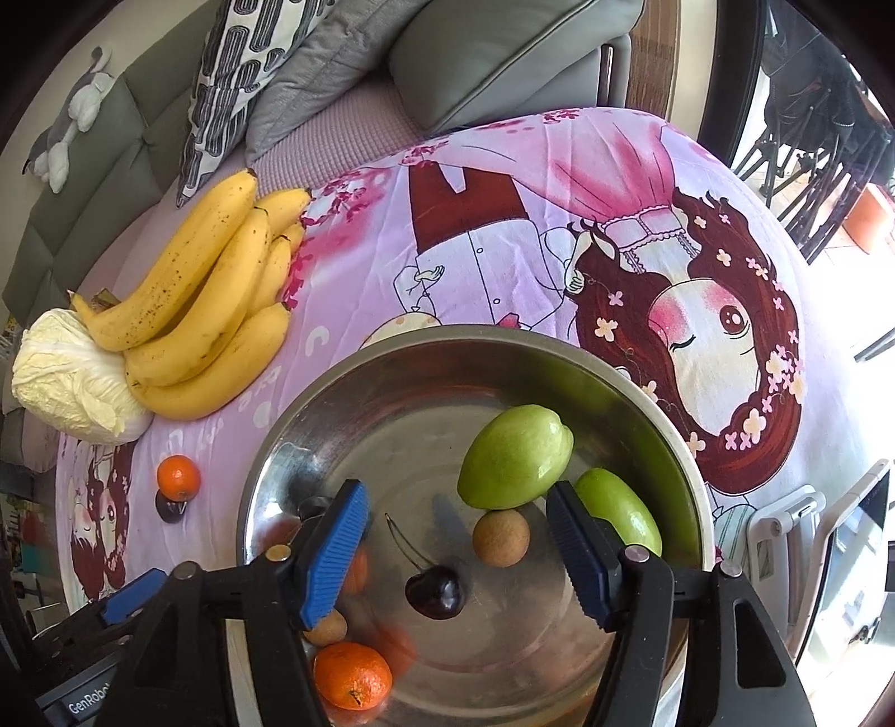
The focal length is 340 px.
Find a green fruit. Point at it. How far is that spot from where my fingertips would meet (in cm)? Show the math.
Where the fingertips would meet: at (456, 488), depth ≈ 12.9 cm
Green fruit: at (517, 458), depth ≈ 13.4 cm
Ahead = object depth - fingertip depth = 13.4 - 12.9 = 0.5 cm
Right of the fingertips ≈ 2.4 cm
Down from the fingertips ≈ -1.1 cm
Straight-line distance = sqrt(ahead^2 + right^2 + down^2) = sqrt(0.5^2 + 2.4^2 + (-1.1)^2) = 2.7 cm
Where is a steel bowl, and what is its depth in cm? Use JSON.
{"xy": [392, 418], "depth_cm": 18.3}
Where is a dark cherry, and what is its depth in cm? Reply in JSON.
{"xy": [172, 511], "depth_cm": 19.1}
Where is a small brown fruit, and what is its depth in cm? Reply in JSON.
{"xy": [502, 533], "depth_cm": 13.7}
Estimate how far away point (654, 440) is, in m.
0.127
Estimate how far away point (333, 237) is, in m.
0.247
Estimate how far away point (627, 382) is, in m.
0.133
